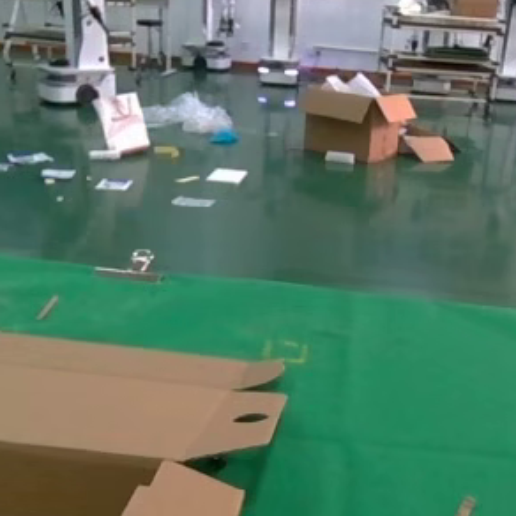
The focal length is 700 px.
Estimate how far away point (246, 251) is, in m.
2.804
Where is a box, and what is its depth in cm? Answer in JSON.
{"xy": [357, 124], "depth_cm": 394.5}
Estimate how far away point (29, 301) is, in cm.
68.2
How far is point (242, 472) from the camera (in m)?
0.472
